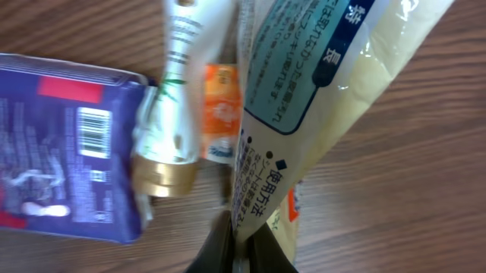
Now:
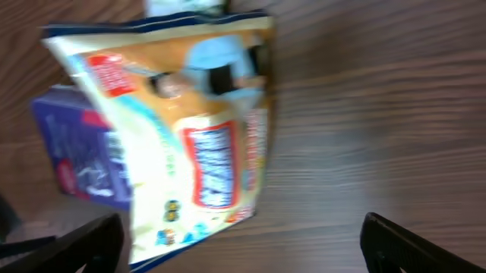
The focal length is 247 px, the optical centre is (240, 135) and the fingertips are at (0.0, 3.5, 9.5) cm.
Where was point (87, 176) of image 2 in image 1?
[30, 184]
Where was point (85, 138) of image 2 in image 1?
[40, 119]
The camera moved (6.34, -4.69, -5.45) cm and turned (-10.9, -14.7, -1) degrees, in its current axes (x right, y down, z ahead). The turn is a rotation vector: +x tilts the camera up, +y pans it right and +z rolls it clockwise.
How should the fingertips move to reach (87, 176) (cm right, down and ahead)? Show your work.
In image 1: (30, 184)
Lens distortion: small
Corrected for the turn = (30, 184) rotated by (10.9, 14.7, 1) degrees = (123, 130)
Shift in y = 130 − 176 = -46 px
Pixels from centre = 130 − 135 = -5 px
Depth = (focal length × move down − pixels from centre × move ahead) / shift = (247 × (-4.69) − (-5) × (-5.45)) / (-46) = (-1158.43 − 27.25) / (-46) = -1185.68 / (-46) = 25.8 cm
Right of the camera ≈ -16.1 cm
Down from the camera ≈ 4.3 cm
Offset = (right, down, depth) − fingertips = (-16.1, 4.3, 25.8) − (0.0, 3.5, 9.5) = (-16.1, 0.8, 16.3) cm
Would the fingertips close on that exact spot? no
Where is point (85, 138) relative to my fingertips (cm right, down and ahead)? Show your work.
In image 1: (40, 119)
Lens distortion: small
Corrected for the turn = (40, 119) rotated by (10.9, 14.7, 1) degrees = (125, 74)
Shift in y = 74 − 138 = -64 px
Pixels from centre = 74 − 135 = -61 px
Depth = (focal length × move down − pixels from centre × move ahead) / shift = (247 × (-4.69) − (-61) × (-5.45)) / (-64) = (-1158.43 − 332.45) / (-64) = -1490.88 / (-64) = 23.3 cm
Right of the camera ≈ -14.8 cm
Down from the camera ≈ 0.3 cm
Offset = (right, down, depth) − fingertips = (-14.8, 0.3, 23.3) − (0.0, 3.5, 9.5) = (-14.8, -3.2, 13.8) cm
Would the fingertips close on that exact spot? no
